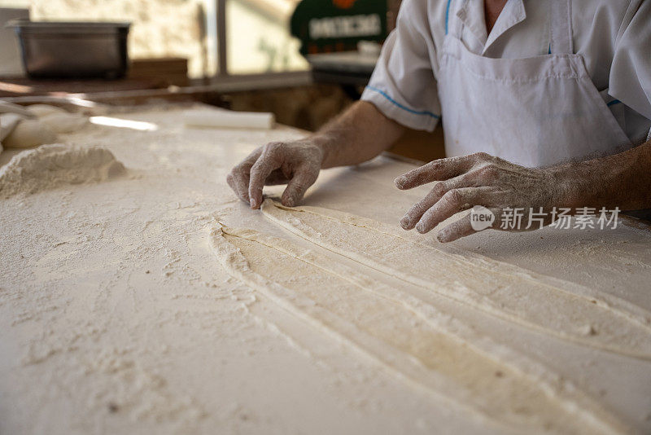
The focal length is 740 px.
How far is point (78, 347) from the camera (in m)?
0.885
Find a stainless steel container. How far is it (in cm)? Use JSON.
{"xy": [73, 49], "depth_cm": 216.8}
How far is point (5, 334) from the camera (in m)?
0.907
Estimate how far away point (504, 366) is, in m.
0.855
